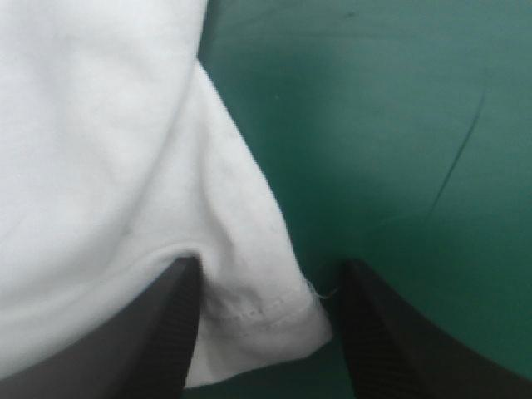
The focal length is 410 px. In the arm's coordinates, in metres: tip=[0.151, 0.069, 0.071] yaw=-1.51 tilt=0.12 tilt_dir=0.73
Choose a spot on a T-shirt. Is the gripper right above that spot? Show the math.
T-shirt: at (100, 149)
Spot straight below the gripper: (269, 287)
Gap right in the picture ≈ -0.043 m
Gap up in the picture ≈ 0.043 m
Picture right, in the arm's axes = (cos(yaw), sin(yaw)) = (cos(-1.51), sin(-1.51)) = (0.061, -0.998)
Picture up, in the arm's axes = (-sin(yaw), cos(yaw)) = (0.998, 0.061)
Move = gap right × picture right + gap up × picture up = -0.043 × (0.061, -0.998) + 0.043 × (0.998, 0.061) = (0.040, 0.046) m
Goal = tip + move = (0.151, 0.069) + (0.040, 0.046) = (0.191, 0.115) m
Length of the move = √(0.040² + 0.046²) = 0.061 m
Lined up (within 0.02 m)? 0.061 ≥ 0.02, so no
